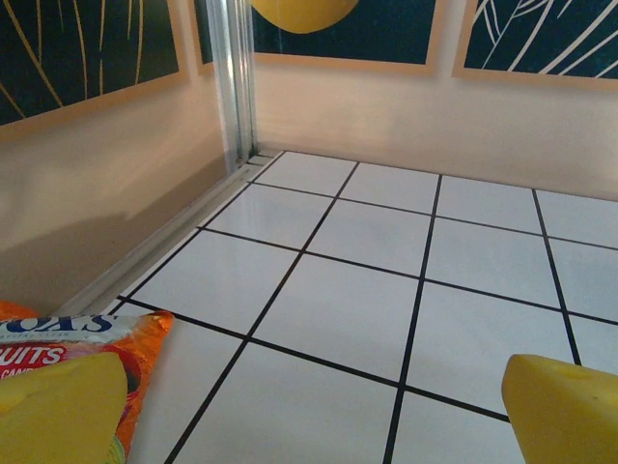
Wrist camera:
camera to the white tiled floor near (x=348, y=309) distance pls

approximately 26.9cm

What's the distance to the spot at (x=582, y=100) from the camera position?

approximately 39.4cm

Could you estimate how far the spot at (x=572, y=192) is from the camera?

approximately 43.9cm

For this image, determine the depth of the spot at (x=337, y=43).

approximately 45.3cm

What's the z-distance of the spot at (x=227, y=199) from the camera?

approximately 39.8cm

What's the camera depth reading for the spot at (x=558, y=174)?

approximately 43.5cm

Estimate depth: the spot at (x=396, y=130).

approximately 47.7cm

